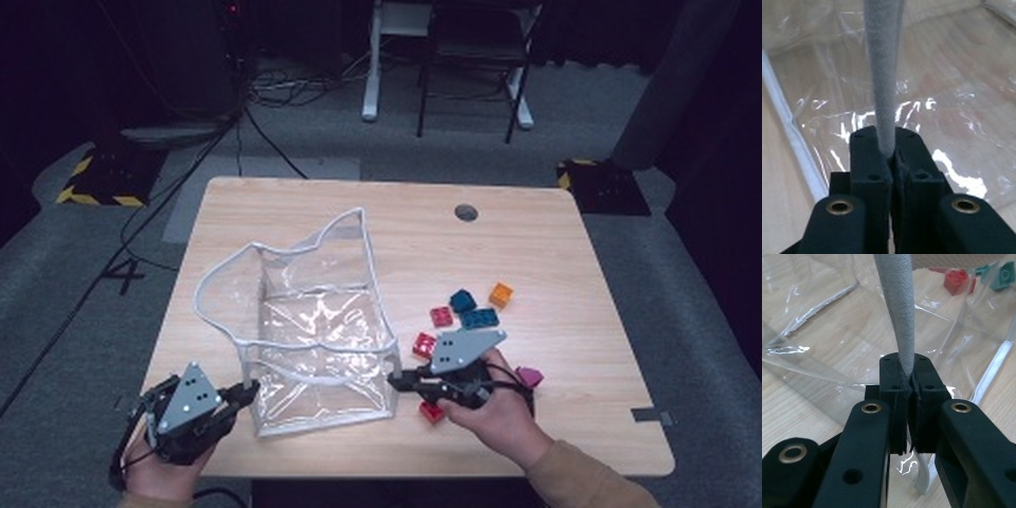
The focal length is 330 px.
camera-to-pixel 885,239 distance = 0.077 m.
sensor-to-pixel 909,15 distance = 0.336 m.
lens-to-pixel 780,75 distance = 0.266 m.
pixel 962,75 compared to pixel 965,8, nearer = Pixel 962,75.
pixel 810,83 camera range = 0.253 m.
